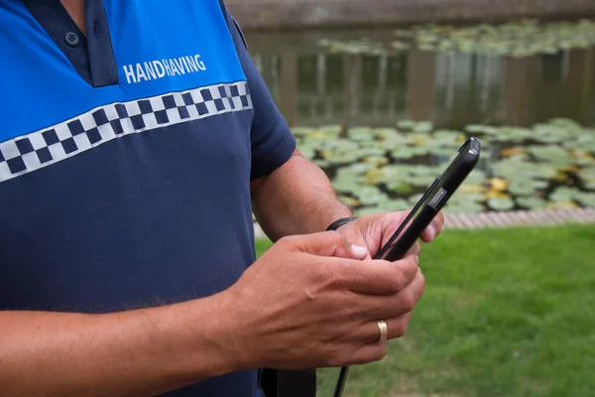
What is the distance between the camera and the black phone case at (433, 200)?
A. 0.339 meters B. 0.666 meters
B
